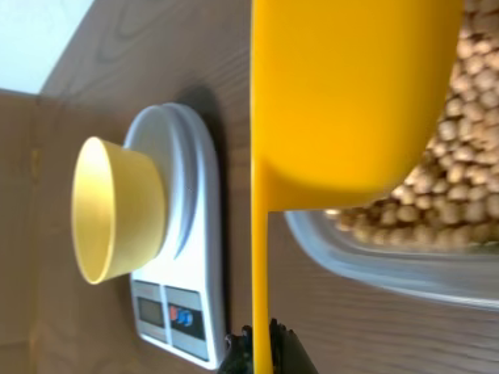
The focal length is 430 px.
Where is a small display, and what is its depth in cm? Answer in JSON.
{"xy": [150, 312], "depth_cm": 41.1}
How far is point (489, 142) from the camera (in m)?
0.125
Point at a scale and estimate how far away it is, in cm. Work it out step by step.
Pixel: (176, 284)
Edge pixels: (168, 104), (180, 355)
Span in pixels = √((180 − 168)² + (355 − 104)²) = 251 px
True span ≈ 21.2 cm
Depth = focal length × true span / span in pixels = 430 × 21.2 / 251 = 36.3 cm
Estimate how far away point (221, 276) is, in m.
0.331
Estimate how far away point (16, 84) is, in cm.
98.0
